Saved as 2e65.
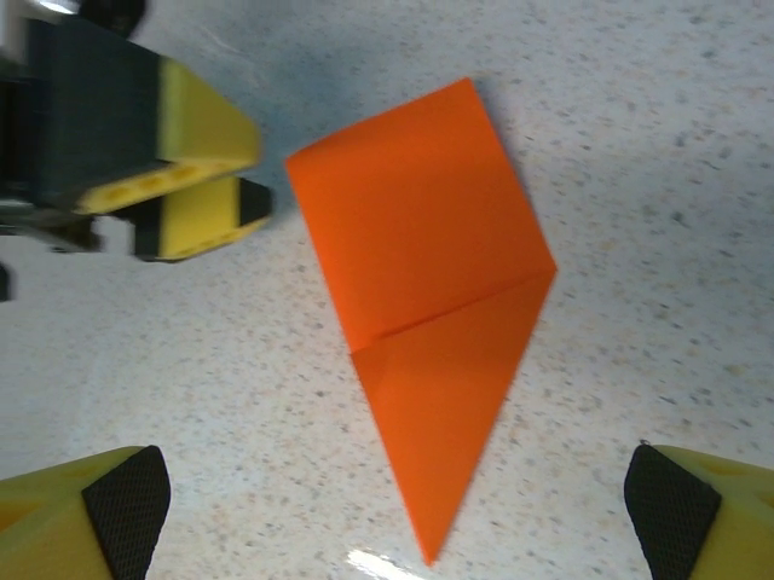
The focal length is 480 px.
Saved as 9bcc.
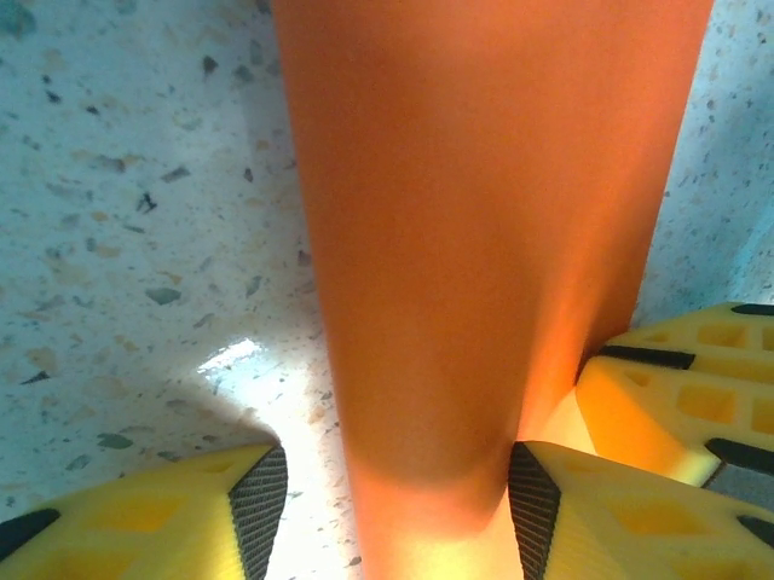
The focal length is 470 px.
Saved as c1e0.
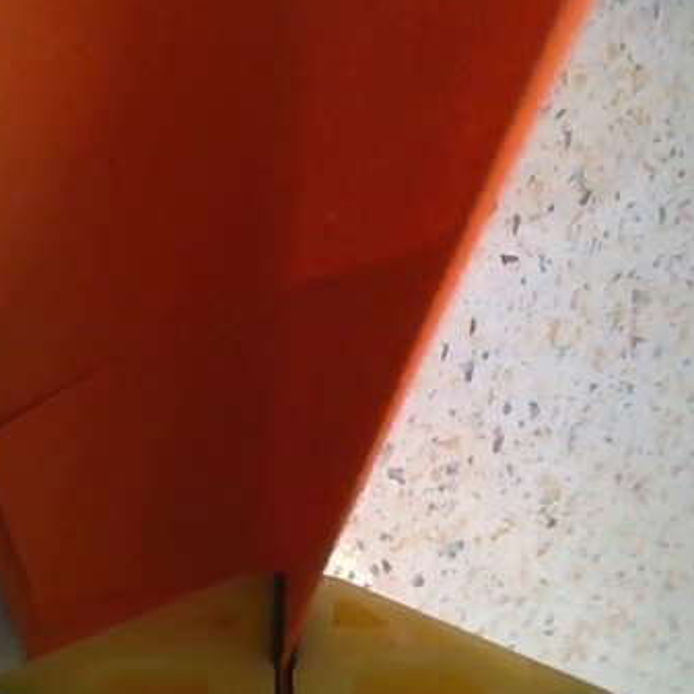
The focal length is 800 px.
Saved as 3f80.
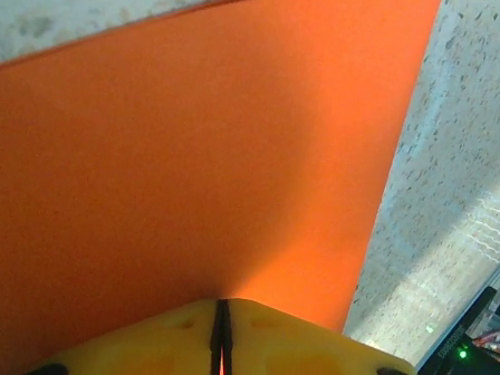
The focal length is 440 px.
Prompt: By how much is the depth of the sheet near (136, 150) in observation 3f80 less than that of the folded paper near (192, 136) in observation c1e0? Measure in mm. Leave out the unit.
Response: 27

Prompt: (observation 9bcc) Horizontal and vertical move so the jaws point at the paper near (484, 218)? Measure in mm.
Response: right 15, then up 48

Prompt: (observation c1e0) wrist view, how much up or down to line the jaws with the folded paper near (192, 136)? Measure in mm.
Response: up 52

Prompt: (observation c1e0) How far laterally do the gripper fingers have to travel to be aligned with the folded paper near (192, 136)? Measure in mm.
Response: left 10

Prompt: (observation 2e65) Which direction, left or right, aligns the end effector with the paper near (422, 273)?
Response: right

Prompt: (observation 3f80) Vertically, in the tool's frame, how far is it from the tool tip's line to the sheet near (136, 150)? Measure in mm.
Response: up 48

